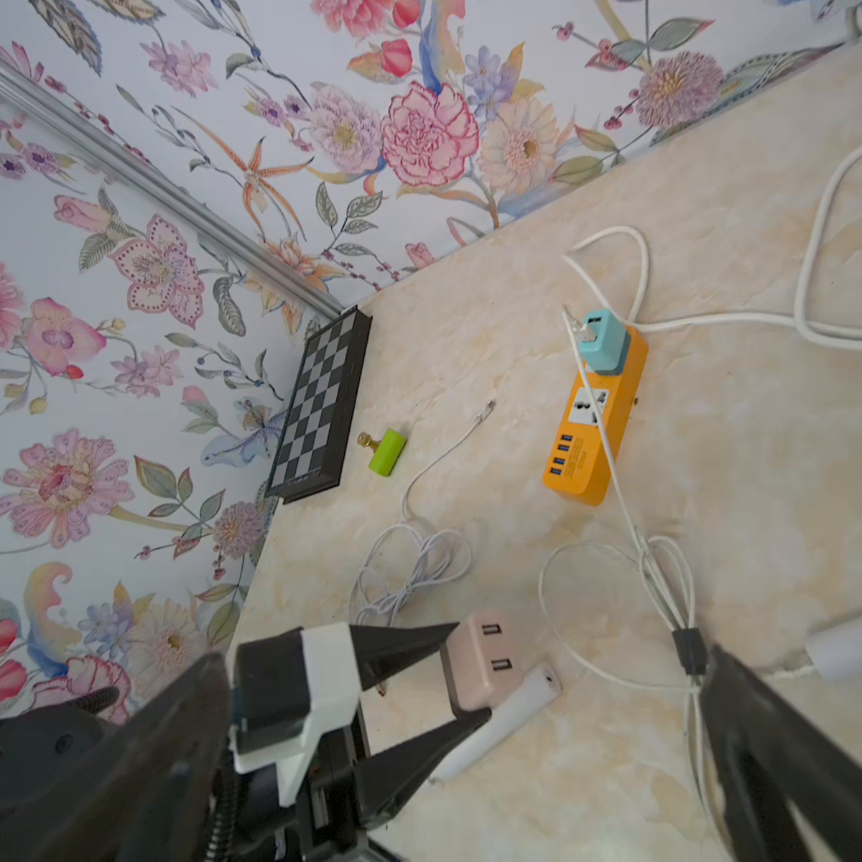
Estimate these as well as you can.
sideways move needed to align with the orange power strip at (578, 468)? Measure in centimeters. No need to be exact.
10 to the right
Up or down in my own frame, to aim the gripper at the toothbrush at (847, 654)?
down
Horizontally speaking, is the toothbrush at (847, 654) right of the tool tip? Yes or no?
yes
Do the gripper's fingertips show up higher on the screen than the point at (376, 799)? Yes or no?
yes
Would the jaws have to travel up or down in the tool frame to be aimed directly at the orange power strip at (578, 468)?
down
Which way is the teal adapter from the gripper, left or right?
right
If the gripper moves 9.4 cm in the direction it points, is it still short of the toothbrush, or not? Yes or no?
yes
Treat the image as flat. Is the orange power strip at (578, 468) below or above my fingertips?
above
